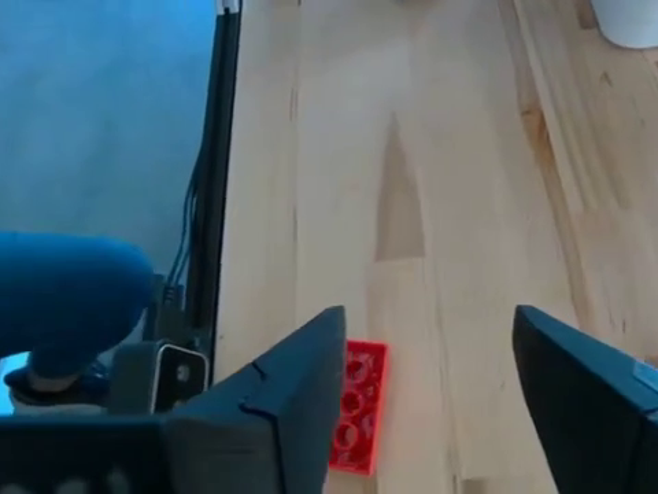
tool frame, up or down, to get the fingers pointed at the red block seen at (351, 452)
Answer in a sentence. It's down in the gripper's frame.
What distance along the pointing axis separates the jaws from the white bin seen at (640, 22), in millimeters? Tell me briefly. About 242 mm, forward only.
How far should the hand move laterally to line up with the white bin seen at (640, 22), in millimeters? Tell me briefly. Close to 158 mm to the right.
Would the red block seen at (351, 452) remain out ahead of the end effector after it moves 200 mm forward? No
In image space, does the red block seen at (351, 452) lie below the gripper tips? Yes.
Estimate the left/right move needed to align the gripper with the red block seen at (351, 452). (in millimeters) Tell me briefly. Roughly 32 mm to the left.
